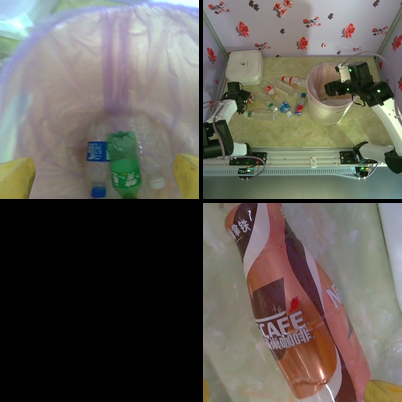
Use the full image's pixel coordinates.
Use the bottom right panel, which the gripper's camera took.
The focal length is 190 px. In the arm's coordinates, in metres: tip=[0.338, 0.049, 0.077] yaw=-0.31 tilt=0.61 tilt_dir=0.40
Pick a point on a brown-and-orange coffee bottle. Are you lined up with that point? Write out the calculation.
Brown-and-orange coffee bottle: pixel (293, 323)
Going straight down, the gripper lands at: (250, 347)
Error right in the image: about 0.010 m
Error up in the image: about 0.025 m
Image right, in the arm's axes = (cos(yaw), sin(yaw)) = (cos(-0.31), sin(-0.31)) = (0.952, -0.305)
Image up, in the arm's axes = (-sin(yaw), cos(yaw)) = (0.305, 0.952)
Move = error right * image right + error up * image up = 0.010 * (0.952, -0.305) + 0.025 * (0.305, 0.952) = (0.017, 0.021) m
Target = tip + move = (0.338, 0.049) + (0.017, 0.021) = (0.355, 0.070) m
Distance to move = sqrt(0.017^2 + 0.021^2) = 0.027 m
Lined up (within 0.02 m)? 0.027 >= 0.02, so no
